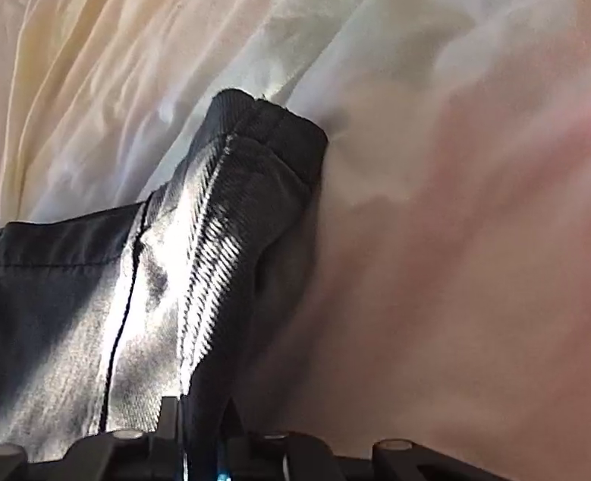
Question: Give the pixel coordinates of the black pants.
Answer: (58, 321)

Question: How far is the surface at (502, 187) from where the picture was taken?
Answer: about 5.9 in

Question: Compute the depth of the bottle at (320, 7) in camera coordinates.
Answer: not in the image

